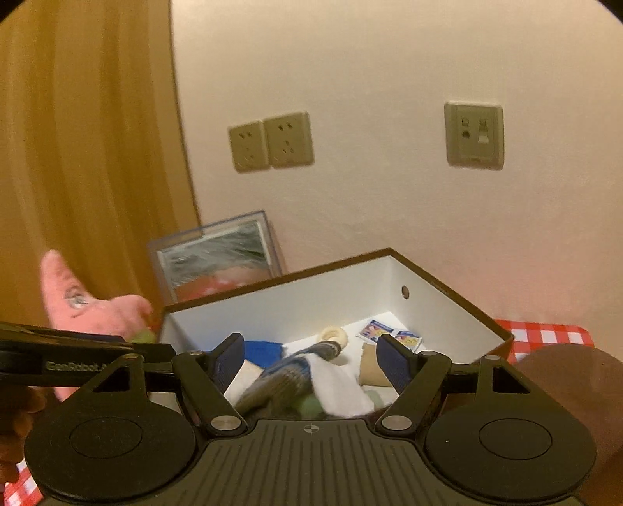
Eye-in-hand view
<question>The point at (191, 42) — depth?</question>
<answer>~43.2 cm.</answer>
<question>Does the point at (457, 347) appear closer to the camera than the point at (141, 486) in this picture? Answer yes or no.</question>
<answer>No.</answer>
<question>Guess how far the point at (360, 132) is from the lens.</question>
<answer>~39.5 cm.</answer>
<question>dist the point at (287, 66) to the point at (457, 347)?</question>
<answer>~48.2 cm.</answer>
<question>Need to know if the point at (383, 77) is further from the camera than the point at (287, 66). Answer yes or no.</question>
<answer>No.</answer>
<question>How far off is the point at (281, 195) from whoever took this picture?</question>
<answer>~50.8 cm.</answer>
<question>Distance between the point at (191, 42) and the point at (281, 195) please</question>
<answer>~40.1 cm.</answer>
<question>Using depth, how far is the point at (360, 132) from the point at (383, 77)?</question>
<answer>~9.4 cm.</answer>
